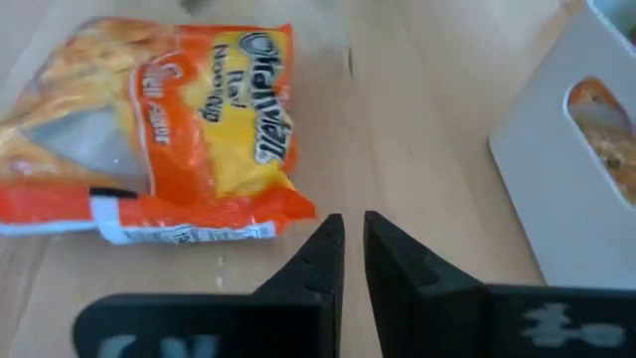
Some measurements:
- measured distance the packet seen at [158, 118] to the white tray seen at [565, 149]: 0.17 m
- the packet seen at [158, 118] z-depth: 0.13 m
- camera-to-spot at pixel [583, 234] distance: 0.13 m
